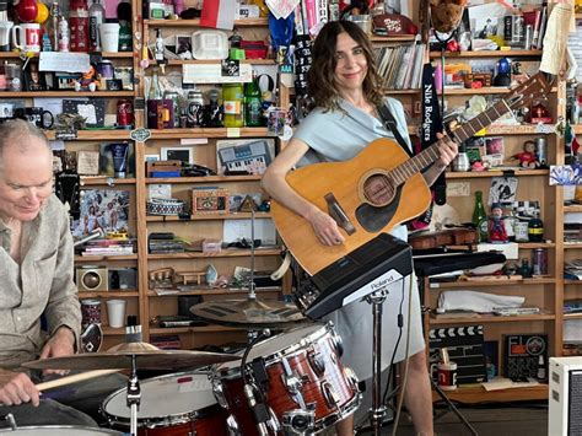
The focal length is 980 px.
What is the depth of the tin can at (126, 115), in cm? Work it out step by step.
Edge pixels: (125, 99), (125, 128)
True span ≈ 14.7 cm
Span in pixels = 128 − 99 = 29 px
Depth = focal length × true span ÷ span in pixels = 980 × 14.7 ÷ 29 = 496.8 cm
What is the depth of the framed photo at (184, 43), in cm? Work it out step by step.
Edge pixels: (180, 35), (180, 53)
True span ≈ 9.1 cm
Span in pixels = 53 − 35 = 18 px
Depth = focal length × true span ÷ span in pixels = 980 × 9.1 ÷ 18 = 495.4 cm
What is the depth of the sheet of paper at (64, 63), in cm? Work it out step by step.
Edge pixels: (38, 61), (90, 63)
True span ≈ 25.1 cm
Span in pixels = √((90 − 38)² + (63 − 61)²) = 52 px
Depth = focal length × true span ÷ span in pixels = 980 × 25.1 ÷ 52 = 473.0 cm
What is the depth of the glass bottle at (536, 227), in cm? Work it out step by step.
Edge pixels: (536, 213), (535, 242)
True span ≈ 14.8 cm
Span in pixels = √((536 − 535)² + (242 − 213)²) = 29 px
Depth = focal length × true span ÷ span in pixels = 980 × 14.8 ÷ 29 = 500.1 cm
